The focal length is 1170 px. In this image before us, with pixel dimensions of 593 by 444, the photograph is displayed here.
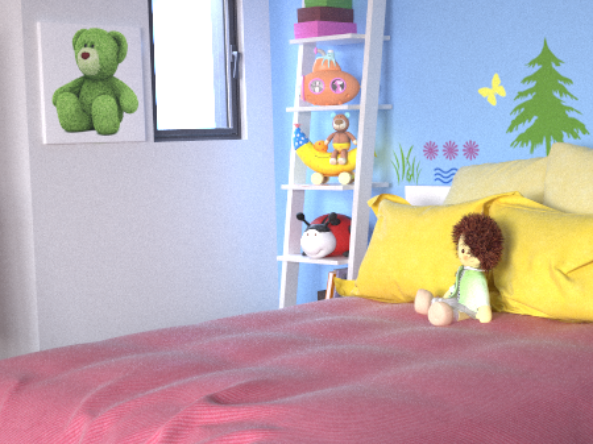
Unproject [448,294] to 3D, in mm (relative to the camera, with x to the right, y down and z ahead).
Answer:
(463, 220, 3522)

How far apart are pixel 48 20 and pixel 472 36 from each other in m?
1.56

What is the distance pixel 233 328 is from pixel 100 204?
1288 mm

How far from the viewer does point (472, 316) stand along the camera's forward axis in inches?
131

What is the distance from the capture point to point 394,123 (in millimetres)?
4615

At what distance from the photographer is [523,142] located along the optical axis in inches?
165

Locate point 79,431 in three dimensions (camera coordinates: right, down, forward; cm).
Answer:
(-47, 46, 258)

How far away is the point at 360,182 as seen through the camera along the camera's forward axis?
4.45 metres

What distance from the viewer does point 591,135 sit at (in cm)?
398

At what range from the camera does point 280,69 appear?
16.6ft

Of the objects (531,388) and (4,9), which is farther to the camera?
(4,9)

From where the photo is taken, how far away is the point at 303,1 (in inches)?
187

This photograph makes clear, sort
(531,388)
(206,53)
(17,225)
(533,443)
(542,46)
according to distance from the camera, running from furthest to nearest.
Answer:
(206,53) → (17,225) → (542,46) → (531,388) → (533,443)

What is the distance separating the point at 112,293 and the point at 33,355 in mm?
1435

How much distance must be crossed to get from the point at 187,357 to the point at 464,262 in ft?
2.97

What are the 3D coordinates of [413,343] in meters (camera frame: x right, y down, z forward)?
(0.30, 0.32, 3.03)

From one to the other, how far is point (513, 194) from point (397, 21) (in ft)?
3.95

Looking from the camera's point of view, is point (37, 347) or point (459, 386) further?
point (37, 347)

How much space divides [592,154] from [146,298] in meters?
1.90

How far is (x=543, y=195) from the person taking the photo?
3.81 metres

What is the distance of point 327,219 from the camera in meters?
4.56

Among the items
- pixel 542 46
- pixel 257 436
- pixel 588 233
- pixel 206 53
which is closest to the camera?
pixel 257 436

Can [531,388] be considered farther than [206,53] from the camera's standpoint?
No
